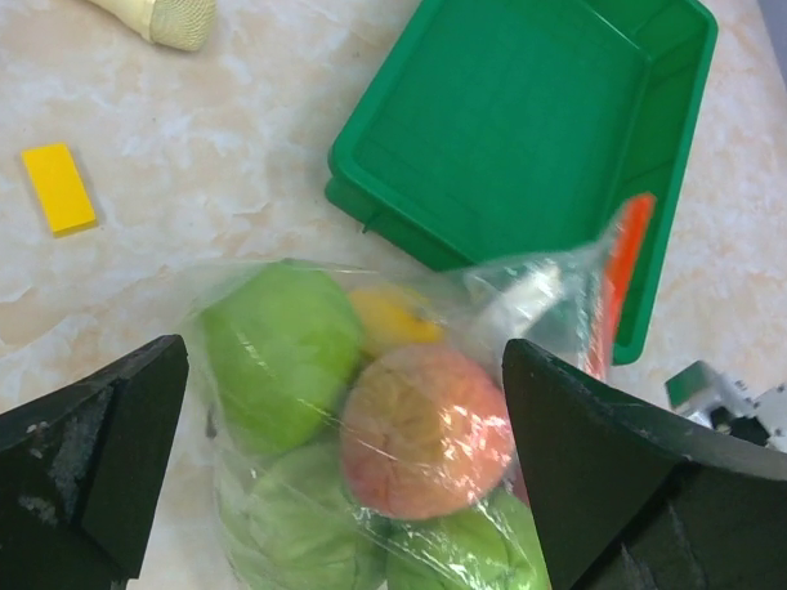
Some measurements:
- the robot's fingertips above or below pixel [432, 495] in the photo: above
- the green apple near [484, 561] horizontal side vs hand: right
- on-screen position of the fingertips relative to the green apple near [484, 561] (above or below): above
